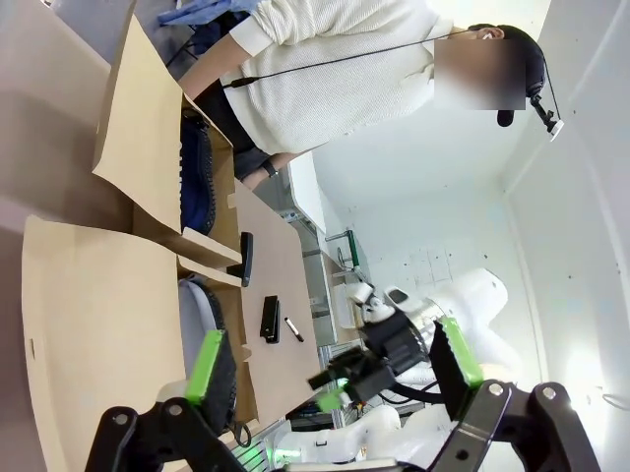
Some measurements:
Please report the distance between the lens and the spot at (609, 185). 6.3 feet.
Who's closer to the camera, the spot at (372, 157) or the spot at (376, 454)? The spot at (376, 454).
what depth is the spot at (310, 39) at 2.5 feet.
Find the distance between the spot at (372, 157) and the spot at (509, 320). 7.1 feet.
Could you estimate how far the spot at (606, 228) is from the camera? 6.6 feet.
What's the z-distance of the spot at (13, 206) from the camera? 0.9 feet.
